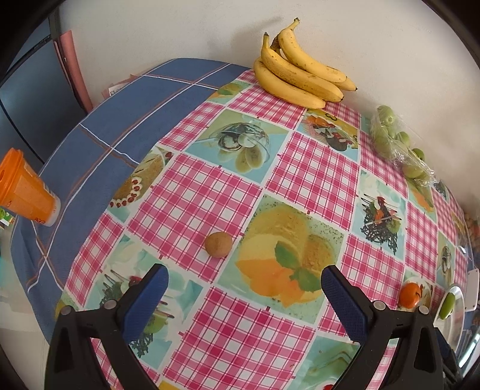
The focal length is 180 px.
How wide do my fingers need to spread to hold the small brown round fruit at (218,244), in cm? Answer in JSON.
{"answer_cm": 2.7}
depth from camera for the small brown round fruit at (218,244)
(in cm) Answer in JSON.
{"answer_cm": 16.7}
